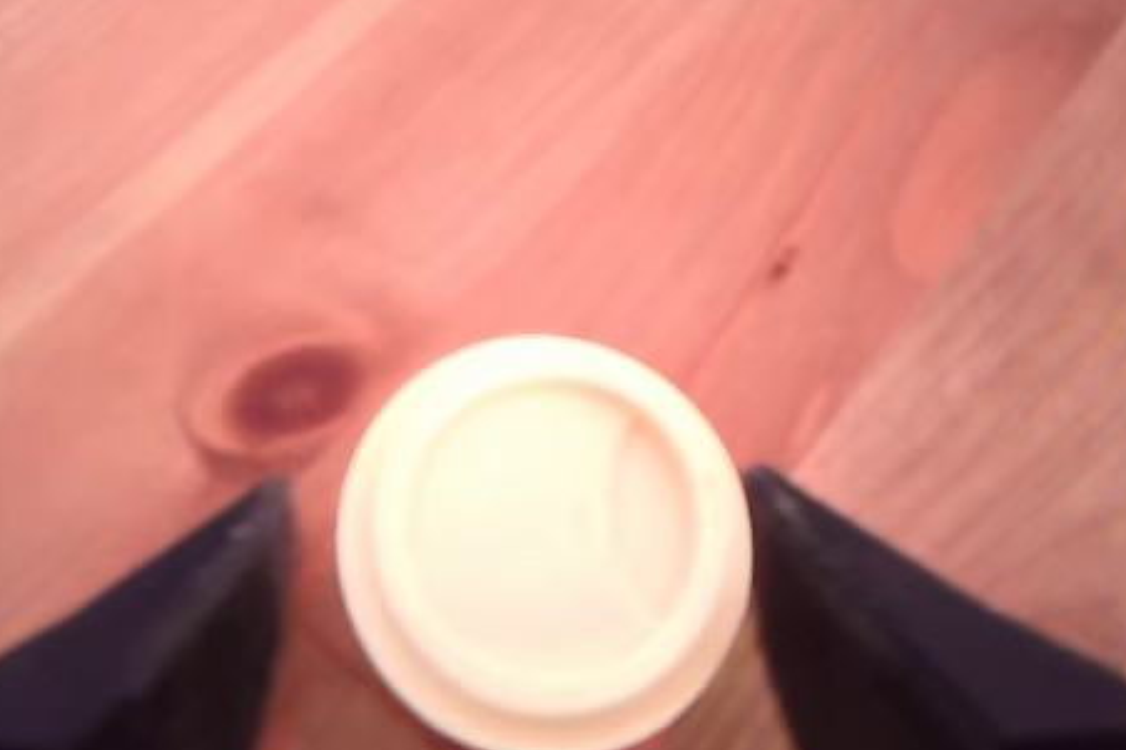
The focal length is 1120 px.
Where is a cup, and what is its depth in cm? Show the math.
Pixel: (541, 536)
Endpoints: (337, 548), (748, 548)
Size in pixels = 748 − 337 = 411 px
True size ≈ 3.7 cm
Distance = focal length × true size ÷ size in pixels = 1120 × 3.7 ÷ 411 = 10.1 cm
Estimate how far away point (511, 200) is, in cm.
15.8
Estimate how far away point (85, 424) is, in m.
0.14
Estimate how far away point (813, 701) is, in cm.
10.4
